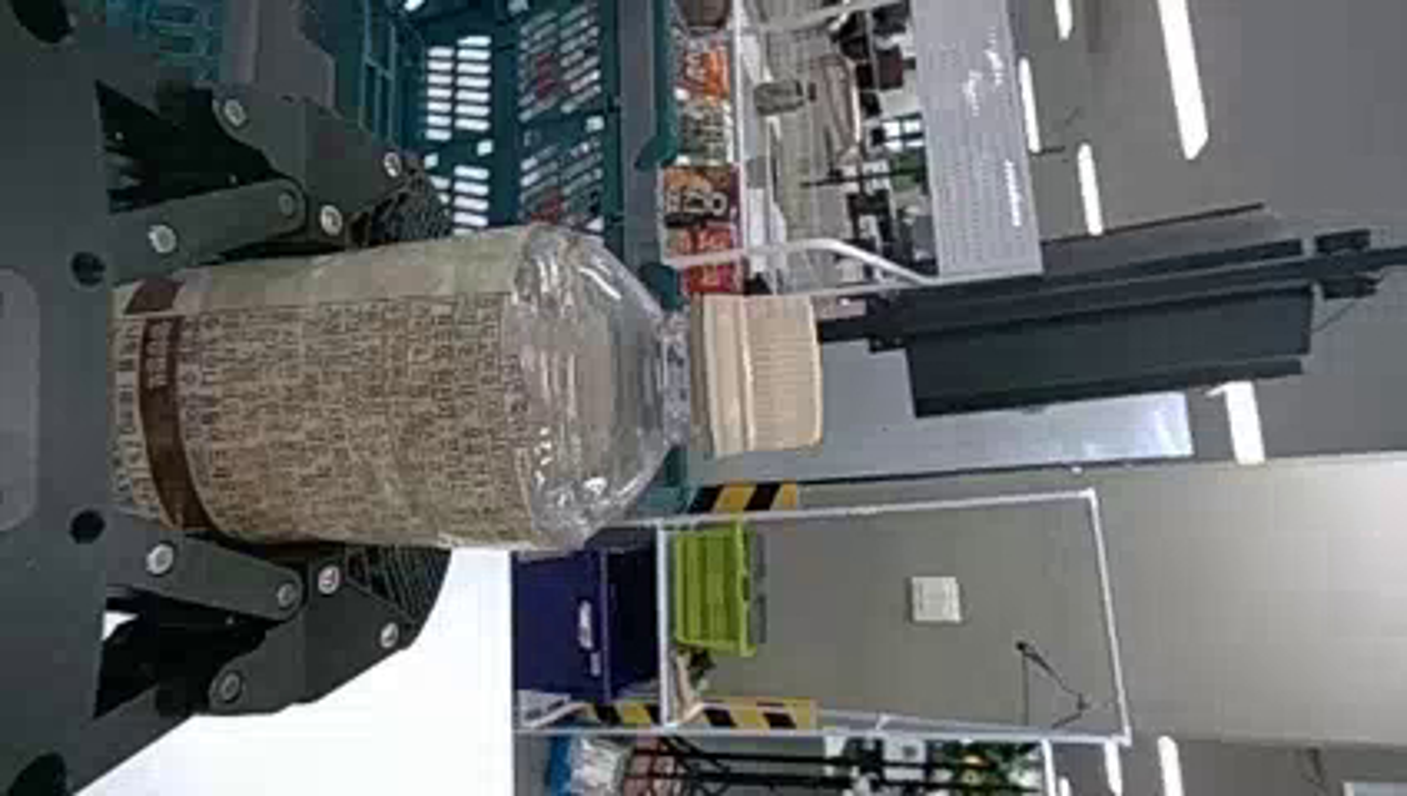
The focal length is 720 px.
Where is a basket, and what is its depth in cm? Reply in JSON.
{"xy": [721, 562], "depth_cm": 191.8}
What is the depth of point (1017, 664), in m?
1.935
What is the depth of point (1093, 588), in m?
1.904
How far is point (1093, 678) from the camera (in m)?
1.868
